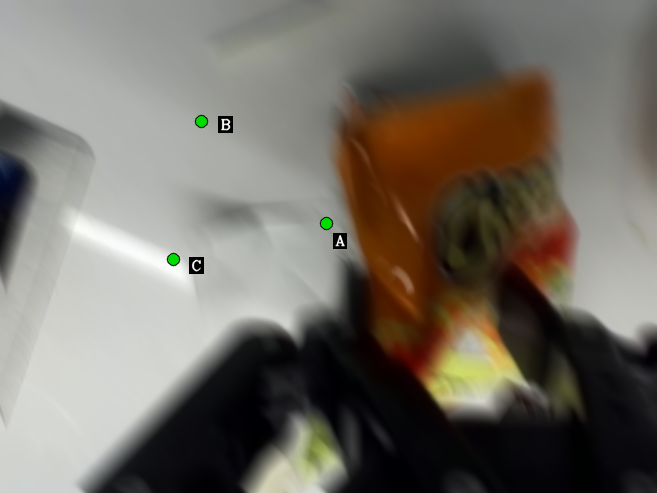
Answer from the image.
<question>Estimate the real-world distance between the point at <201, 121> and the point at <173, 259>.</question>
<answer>5.8 cm</answer>
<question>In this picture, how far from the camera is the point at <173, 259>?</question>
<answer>21.0 cm</answer>
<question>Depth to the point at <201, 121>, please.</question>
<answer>19.4 cm</answer>
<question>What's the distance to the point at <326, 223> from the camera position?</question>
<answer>20.3 cm</answer>
